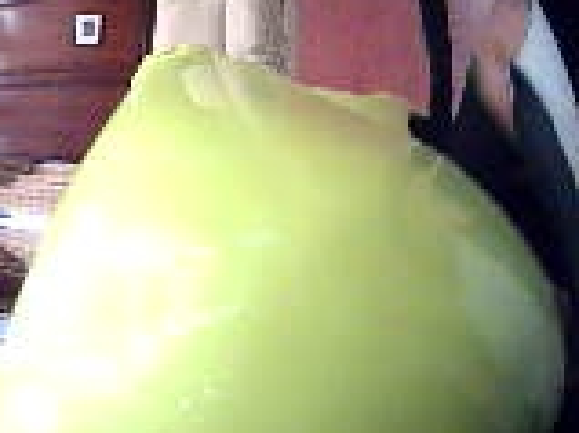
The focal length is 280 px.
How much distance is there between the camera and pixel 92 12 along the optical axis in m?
2.335

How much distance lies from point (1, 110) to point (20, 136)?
0.471 m

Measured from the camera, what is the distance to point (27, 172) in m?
2.287

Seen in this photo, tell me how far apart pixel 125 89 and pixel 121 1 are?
3.690 feet

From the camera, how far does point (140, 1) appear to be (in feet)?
8.283

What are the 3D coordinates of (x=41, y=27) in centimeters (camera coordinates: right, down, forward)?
(-253.5, -250.0, 210.6)

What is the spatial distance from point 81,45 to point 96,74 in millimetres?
435

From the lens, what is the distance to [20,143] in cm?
227.7

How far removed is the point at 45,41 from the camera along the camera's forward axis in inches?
85.38

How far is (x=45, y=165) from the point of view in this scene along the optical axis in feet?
7.746

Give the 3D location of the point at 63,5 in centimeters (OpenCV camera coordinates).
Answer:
(-221.3, -272.8, 216.5)

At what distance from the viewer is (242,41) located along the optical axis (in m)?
0.975

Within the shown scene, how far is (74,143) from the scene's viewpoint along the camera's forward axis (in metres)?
2.565

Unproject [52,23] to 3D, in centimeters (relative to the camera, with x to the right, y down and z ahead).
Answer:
(-238.7, -251.0, 215.8)

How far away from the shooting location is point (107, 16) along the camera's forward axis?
241.6cm

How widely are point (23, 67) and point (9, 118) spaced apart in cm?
71.4
